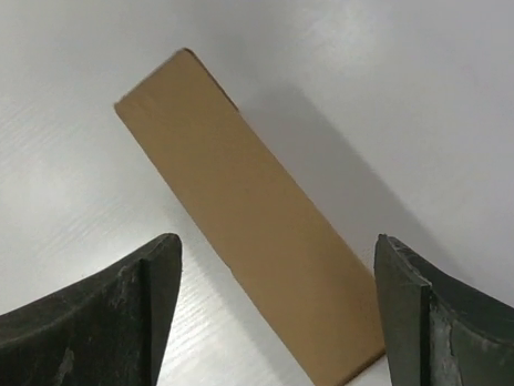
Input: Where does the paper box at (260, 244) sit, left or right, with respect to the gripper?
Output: left
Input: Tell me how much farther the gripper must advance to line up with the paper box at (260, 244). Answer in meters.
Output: 0.043
